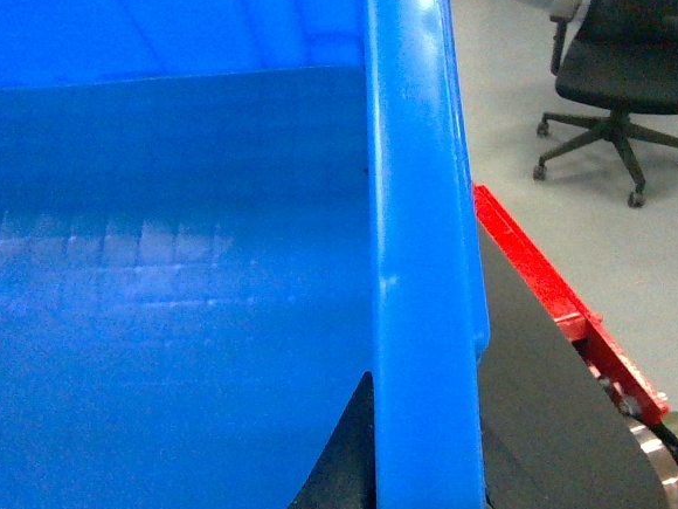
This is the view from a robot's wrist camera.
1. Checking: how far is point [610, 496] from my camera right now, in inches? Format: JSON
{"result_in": 13.6}
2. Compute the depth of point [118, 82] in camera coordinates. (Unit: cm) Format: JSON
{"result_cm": 30.2}
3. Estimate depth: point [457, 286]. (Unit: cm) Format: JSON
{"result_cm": 7.1}
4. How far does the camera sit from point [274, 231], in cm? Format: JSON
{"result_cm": 26.0}
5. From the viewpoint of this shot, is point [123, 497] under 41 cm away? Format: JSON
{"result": true}
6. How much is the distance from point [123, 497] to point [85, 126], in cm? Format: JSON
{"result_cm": 21.5}
